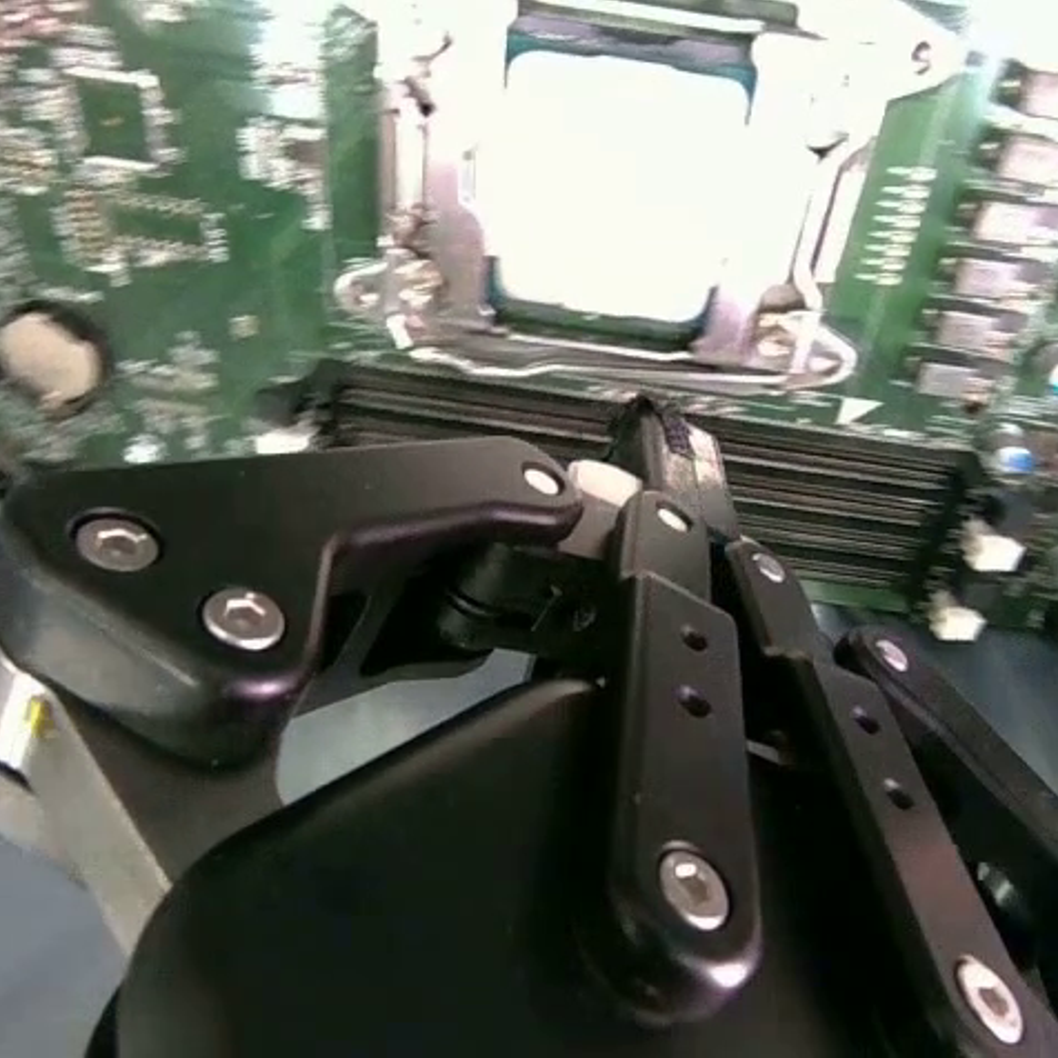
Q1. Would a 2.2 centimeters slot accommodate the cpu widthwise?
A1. no

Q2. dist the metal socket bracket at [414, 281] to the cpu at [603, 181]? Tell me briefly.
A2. 4.2 centimeters

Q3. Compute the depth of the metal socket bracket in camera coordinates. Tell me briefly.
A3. Estimated at 16.9 centimeters.

